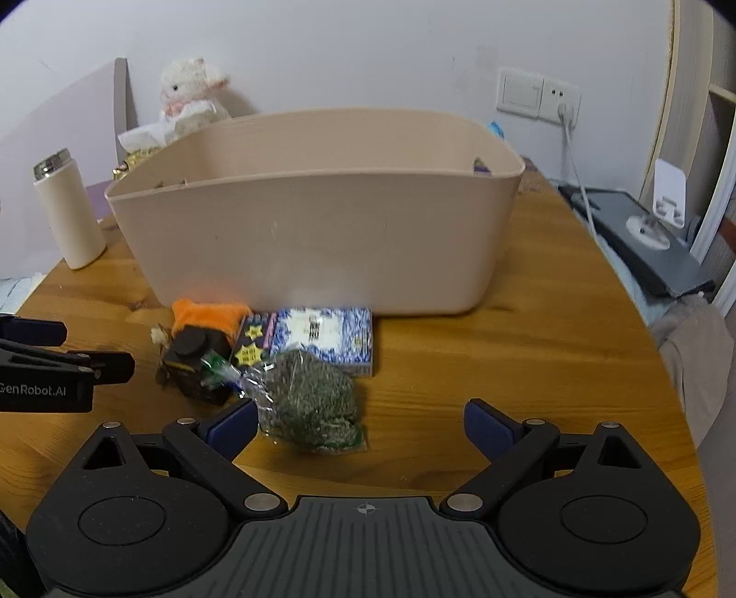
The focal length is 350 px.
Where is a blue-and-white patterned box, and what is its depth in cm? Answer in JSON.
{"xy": [322, 338], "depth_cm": 21.8}
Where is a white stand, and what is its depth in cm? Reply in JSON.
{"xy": [644, 235], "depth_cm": 44.1}
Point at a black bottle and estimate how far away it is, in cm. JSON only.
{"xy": [196, 364], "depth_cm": 18.1}
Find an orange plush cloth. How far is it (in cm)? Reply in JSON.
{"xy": [203, 313], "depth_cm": 22.7}
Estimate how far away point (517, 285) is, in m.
0.289
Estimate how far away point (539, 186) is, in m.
0.466
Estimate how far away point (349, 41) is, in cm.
47.2
